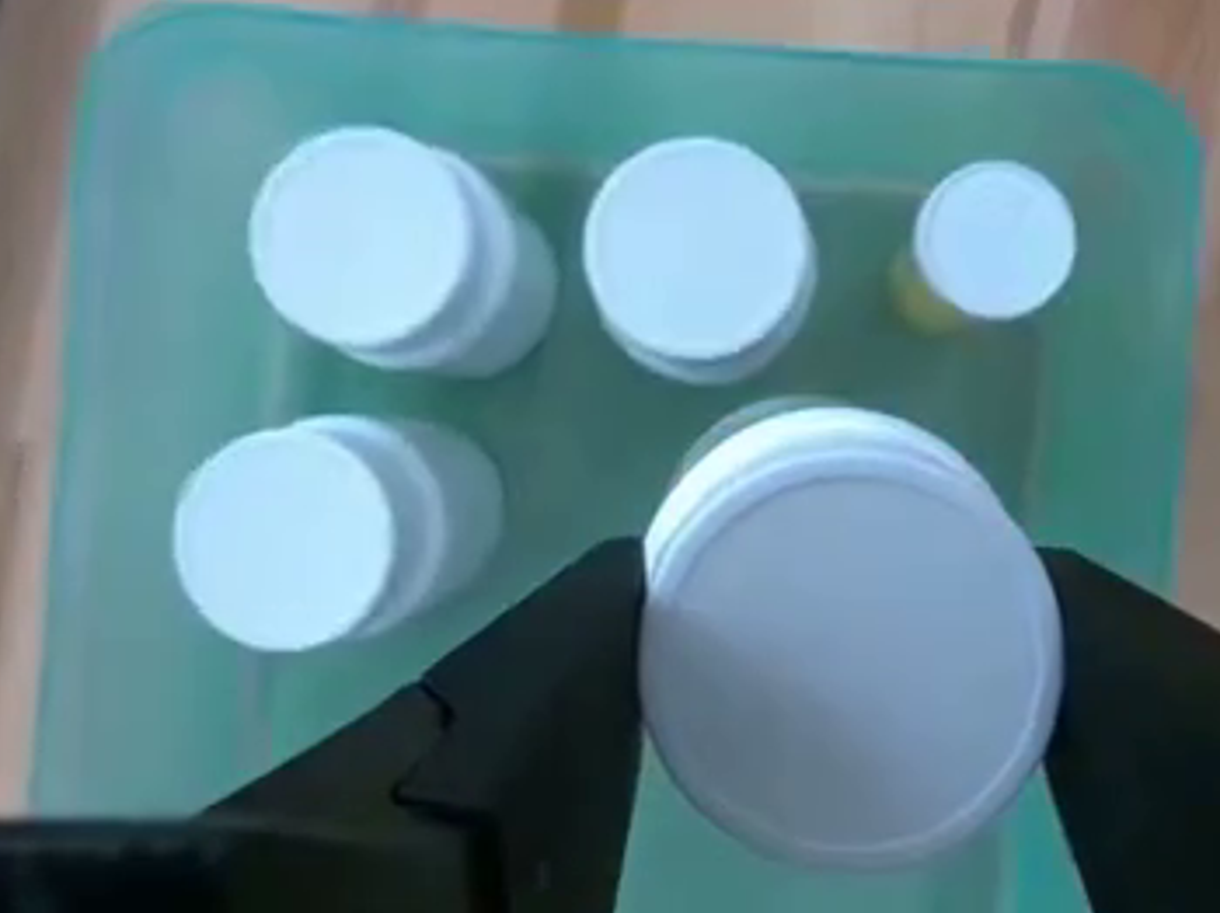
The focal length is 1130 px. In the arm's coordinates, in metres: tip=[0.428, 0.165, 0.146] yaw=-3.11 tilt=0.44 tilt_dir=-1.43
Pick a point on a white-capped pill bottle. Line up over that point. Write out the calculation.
White-capped pill bottle: pixel (848, 628)
Where the gripper would land: (852, 609)
Error right in the image ~ -0.001 m
Error up in the image ~ 0.000 m
Image right, in the arm's axes = (cos(yaw), sin(yaw)) = (cos(-3.11), sin(-3.11)) = (-1.000, -0.032)
Image up, in the arm's axes = (-sin(yaw), cos(yaw)) = (0.032, -1.000)
Move = error right * image right + error up * image up = -0.001 * (-1.000, -0.032) + 0.000 * (0.032, -1.000) = (0.001, 0.000) m
New position = tip + move = (0.428, 0.165) + (0.001, 0.000) = (0.429, 0.165) m
Length of the move = sqrt(0.001**2 + 0.000**2) = 0.001 m
Lined up before moving (within 0.02 m)? 0.001 < 0.02, so yes
